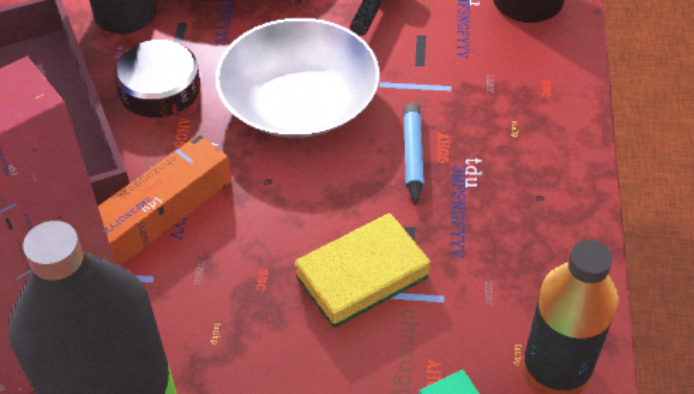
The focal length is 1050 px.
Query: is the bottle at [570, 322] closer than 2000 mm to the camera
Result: yes
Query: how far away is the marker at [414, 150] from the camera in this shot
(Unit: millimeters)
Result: 1017
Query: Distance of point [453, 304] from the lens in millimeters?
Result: 925
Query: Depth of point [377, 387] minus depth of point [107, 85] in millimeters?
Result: -226
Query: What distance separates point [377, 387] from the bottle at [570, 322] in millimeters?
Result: 183
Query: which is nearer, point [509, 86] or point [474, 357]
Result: point [474, 357]
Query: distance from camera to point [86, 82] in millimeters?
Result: 1034
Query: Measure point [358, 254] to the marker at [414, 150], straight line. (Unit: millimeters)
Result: 142
